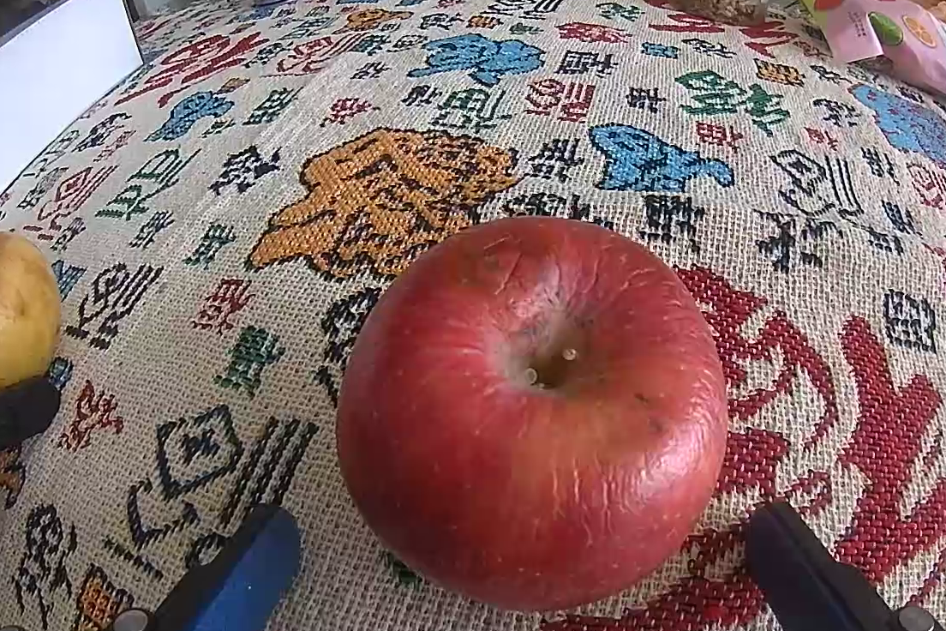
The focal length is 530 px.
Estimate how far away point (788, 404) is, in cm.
12.4
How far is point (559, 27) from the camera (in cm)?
28.2
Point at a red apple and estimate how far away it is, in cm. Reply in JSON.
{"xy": [533, 414], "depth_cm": 7.3}
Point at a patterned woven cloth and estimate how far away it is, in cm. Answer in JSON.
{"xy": [942, 382], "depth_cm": 12.6}
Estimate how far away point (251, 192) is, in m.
0.184
